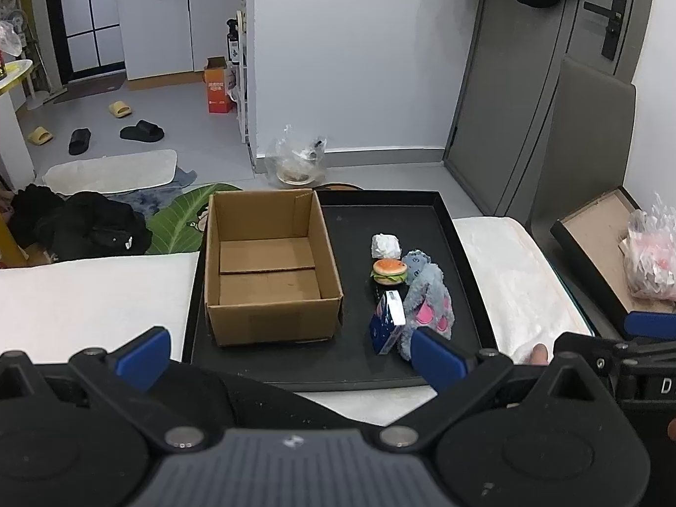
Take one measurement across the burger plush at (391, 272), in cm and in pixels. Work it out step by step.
True span: about 5.1 cm
Edges: (371, 272), (407, 272)
Span in the image = 407 - 371 = 36 px
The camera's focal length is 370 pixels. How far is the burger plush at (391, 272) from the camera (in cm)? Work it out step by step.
Depth = focal length * true span / span in the image = 370 * 5.1 / 36 = 52.4 cm
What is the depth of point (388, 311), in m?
0.426
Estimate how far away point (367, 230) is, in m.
0.620
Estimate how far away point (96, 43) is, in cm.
236.2
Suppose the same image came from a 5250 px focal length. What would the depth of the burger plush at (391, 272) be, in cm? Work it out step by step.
Depth = focal length * true span / span in the image = 5250 * 5.1 / 36 = 743.7 cm
